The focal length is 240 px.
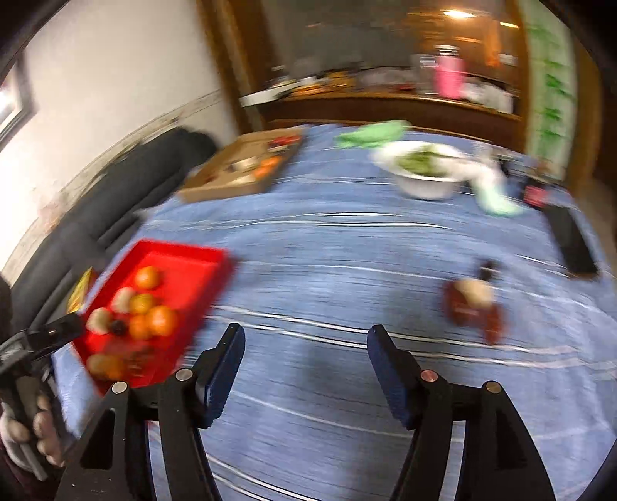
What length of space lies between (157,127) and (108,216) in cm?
63.6

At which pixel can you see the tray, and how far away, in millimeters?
(181,251), 317 millimeters

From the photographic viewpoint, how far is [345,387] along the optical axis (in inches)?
6.79

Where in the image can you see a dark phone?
[574, 239]

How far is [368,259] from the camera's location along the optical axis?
0.839 feet

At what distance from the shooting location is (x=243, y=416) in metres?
0.17

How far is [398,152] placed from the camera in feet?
1.10

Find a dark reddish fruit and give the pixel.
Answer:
[470,311]

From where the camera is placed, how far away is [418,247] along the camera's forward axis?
0.821 ft

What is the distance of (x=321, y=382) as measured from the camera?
17.9 cm

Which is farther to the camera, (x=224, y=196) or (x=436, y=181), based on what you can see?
(x=224, y=196)

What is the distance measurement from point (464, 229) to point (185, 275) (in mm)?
377

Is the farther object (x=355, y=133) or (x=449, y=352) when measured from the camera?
(x=355, y=133)

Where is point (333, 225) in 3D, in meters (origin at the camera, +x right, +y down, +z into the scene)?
(0.037, -0.053, 0.304)

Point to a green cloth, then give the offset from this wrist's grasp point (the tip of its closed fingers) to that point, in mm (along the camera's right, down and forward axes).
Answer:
(370, 135), offset (145, -332, 331)

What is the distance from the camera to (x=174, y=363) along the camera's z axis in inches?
7.92

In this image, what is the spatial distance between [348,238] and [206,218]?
26.5cm

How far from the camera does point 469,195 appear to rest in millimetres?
294

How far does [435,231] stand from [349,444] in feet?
0.81

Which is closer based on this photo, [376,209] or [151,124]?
[376,209]

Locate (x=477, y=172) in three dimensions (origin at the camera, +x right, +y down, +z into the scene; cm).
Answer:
(26.1, -14.3, 26.8)
